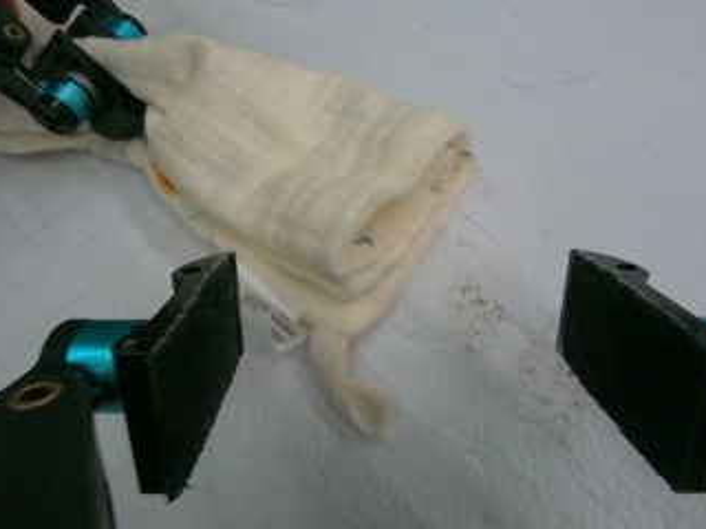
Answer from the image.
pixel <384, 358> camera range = 0.14 metres.
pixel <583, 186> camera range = 0.16 metres.
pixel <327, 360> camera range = 0.13 metres.
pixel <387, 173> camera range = 0.12 metres.
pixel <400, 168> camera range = 0.12 metres.
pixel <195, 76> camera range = 0.15 metres.
